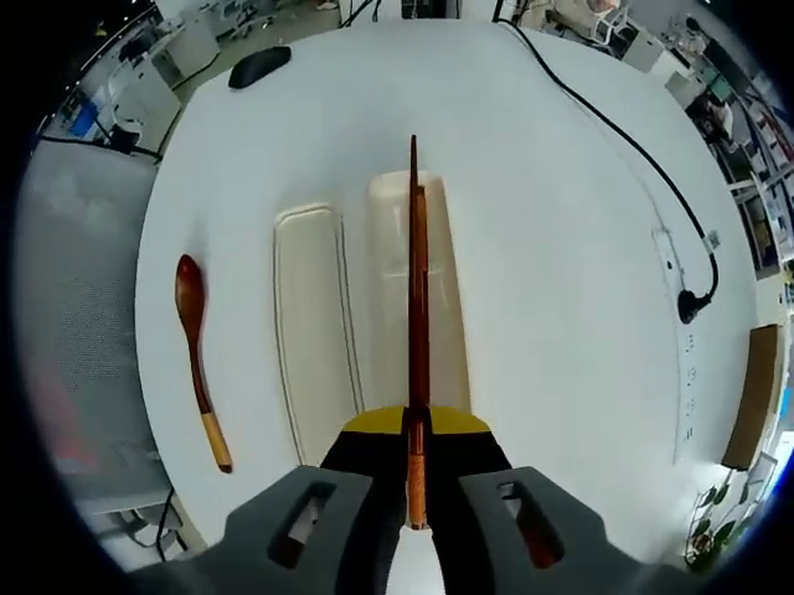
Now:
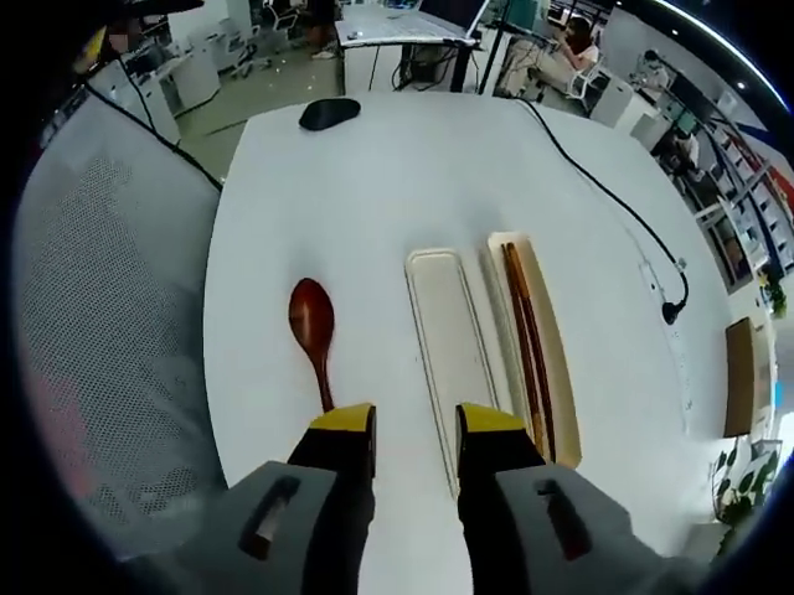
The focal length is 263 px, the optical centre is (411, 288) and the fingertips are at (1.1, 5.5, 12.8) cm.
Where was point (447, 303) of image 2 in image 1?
[311, 270]
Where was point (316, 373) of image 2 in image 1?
[190, 352]
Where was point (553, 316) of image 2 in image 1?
[457, 281]
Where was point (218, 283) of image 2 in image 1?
[144, 262]
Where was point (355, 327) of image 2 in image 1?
[222, 303]
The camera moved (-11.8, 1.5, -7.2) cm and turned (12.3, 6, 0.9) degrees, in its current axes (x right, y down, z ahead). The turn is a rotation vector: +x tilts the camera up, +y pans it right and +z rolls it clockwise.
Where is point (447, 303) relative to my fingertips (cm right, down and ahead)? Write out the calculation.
Match in image 1: (311, 270)
Lens distortion: small
Corrected for the turn = (311, 270) rotated by (-12.3, -6, -0.9) degrees = (277, 329)
Parallax in x = 277 - 447 = -170 px
Pixels from centre = 277 - 411 = -134 px
Depth = (focal length * move right - pixels from centre * move ahead) / parallax = (263 * (-11.8) - (-134) * (-7.2)) / (-170) = (-3103.4 - 964.8) / (-170) = -4068.2 / (-170) = 23.9 cm
Right of the camera = (x - centre x) * depth / focal length = (447 - 411) * 23.9 / 263 = 3.3 cm
Down from the camera = (y - centre y) * depth / focal length = (303 - 288) * 23.9 / 263 = 1.4 cm
Offset = (right, down, depth) - fingertips = (3.3, 1.4, 23.9) - (1.1, 5.5, 12.8) = (2.2, -4.1, 11.1) cm
Between the fingers? no
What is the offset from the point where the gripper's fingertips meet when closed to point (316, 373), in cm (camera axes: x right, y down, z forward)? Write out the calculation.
Match in image 1: (190, 352)
Lens distortion: too large to triangulate
Depth ~ 19.2 cm
Right of the camera ~ -7.5 cm
Down from the camera ~ 6.8 cm
Offset = (right, down, depth) - fingertips = (-7.5, 6.8, 19.2) - (1.1, 5.5, 12.8) = (-8.6, 1.3, 6.4) cm
Between the fingers? no
